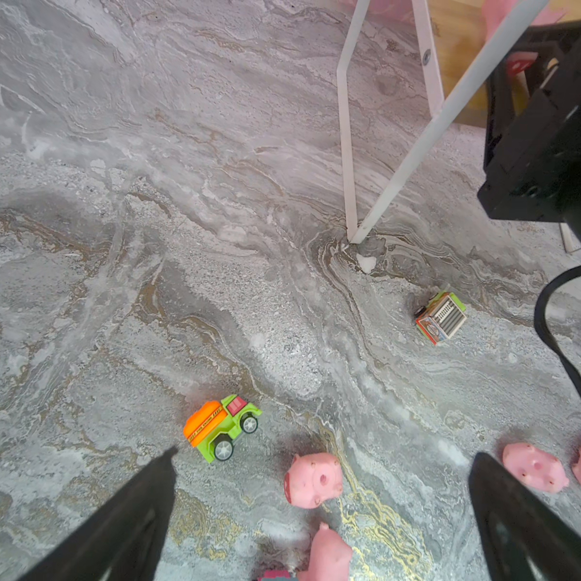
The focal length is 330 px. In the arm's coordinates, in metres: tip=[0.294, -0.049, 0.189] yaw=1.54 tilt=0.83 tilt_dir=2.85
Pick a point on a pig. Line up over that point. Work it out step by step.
Pig: at (314, 475)
Spot straight below the gripper: (262, 427)
Error right in the image ≈ 0.036 m
Error up in the image ≈ -0.029 m
Image right, in the arm's axes = (cos(yaw), sin(yaw)) = (cos(1.54), sin(1.54)) = (0.031, 1.000)
Image up, in the arm's axes = (-sin(yaw), cos(yaw)) = (-1.000, 0.031)
Move = error right × image right + error up × image up = 0.036 × (0.031, 1.000) + (-0.029) × (-1.000, 0.031) = (0.030, 0.035) m
Goal = tip + move = (0.294, -0.049) + (0.030, 0.035) = (0.324, -0.014) m
Distance to move = √(0.030² + 0.035²) = 0.046 m
Lined up before the move (within 0.02 m)? 0.046 ≥ 0.02, so no
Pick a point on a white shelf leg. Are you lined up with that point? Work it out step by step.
White shelf leg: at (469, 79)
Spot straight below the gripper: (262, 427)
Error right in the image ≈ 0.073 m
Error up in the image ≈ 0.156 m
Image right, in the arm's axes = (cos(yaw), sin(yaw)) = (cos(1.54), sin(1.54)) = (0.031, 1.000)
Image up, in the arm's axes = (-sin(yaw), cos(yaw)) = (-1.000, 0.031)
Move = error right × image right + error up × image up = 0.073 × (0.031, 1.000) + 0.156 × (-1.000, 0.031) = (-0.154, 0.078) m
Goal = tip + move = (0.294, -0.049) + (-0.154, 0.078) = (0.140, 0.029) m
Distance to move = √((-0.154)² + 0.078²) = 0.173 m
Lined up (within 0.02 m)? 0.173 ≥ 0.02, so no
